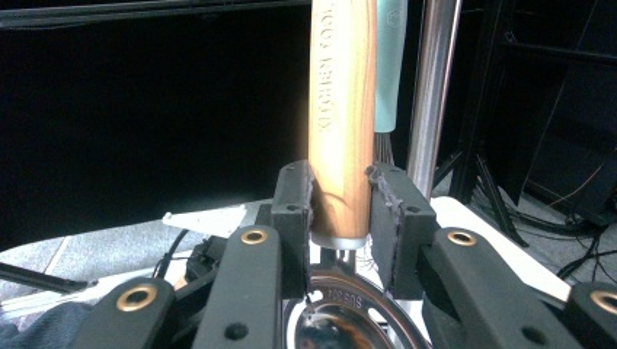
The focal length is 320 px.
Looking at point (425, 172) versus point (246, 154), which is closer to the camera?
point (425, 172)

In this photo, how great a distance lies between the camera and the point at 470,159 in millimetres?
1471

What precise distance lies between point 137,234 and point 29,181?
564mm

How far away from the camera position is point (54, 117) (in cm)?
102.7

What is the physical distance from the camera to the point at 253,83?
3.721 feet

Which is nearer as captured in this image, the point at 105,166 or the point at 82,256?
the point at 105,166

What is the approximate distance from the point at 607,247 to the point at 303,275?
1799mm

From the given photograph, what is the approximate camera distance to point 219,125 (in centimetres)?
117.7

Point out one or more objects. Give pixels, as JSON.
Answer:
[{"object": "mint-green handle", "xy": [390, 58]}]

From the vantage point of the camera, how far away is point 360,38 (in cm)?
10.2

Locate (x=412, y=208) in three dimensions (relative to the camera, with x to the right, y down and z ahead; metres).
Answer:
(0.026, 0.009, 0.077)

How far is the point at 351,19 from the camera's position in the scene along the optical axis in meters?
0.100

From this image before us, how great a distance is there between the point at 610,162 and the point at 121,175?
186.6 centimetres

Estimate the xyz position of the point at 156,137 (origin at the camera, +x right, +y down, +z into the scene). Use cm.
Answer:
(-54.8, -13.2, 114.0)

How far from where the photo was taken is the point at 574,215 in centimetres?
141.5

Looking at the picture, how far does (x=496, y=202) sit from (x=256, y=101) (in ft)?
3.653

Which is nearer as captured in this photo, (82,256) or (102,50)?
(102,50)

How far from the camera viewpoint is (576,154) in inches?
51.70
